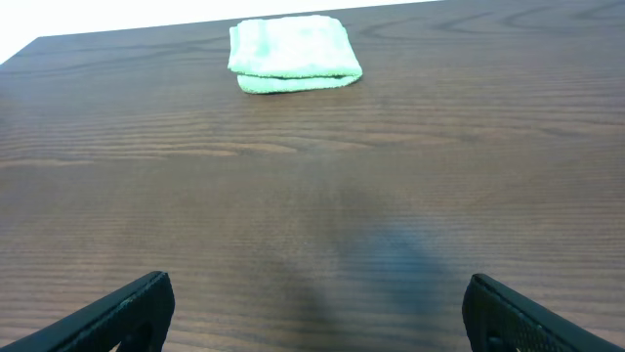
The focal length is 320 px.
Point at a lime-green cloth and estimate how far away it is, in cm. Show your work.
Pixel: (291, 53)
Endpoints: (230, 58), (352, 50)
Apparent span = sqrt((352 - 230)^2 + (58 - 50)^2) = 122 px
Actual span: about 14.6 cm
Depth = focal length * actual span / apparent span = 320 * 14.6 / 122 = 38.3 cm
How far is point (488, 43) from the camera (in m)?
0.421
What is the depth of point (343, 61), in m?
0.375
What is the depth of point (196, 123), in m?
0.361
